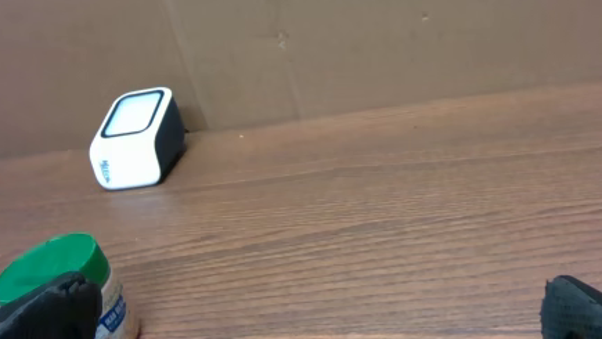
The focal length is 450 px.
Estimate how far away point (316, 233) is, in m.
0.412
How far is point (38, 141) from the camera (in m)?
0.759
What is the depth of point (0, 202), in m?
0.610
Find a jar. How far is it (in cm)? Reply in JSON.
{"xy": [71, 252], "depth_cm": 31.1}
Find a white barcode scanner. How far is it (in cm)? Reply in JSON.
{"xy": [137, 147], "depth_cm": 54.3}
